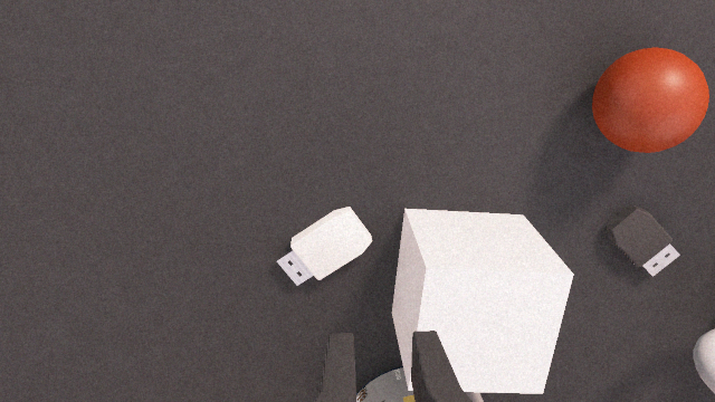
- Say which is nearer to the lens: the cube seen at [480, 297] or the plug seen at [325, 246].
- Looks like the cube.
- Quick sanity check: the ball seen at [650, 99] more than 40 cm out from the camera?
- No.
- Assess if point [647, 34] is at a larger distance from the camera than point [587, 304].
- No.
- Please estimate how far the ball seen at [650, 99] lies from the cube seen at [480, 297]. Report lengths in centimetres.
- ~8.4 cm
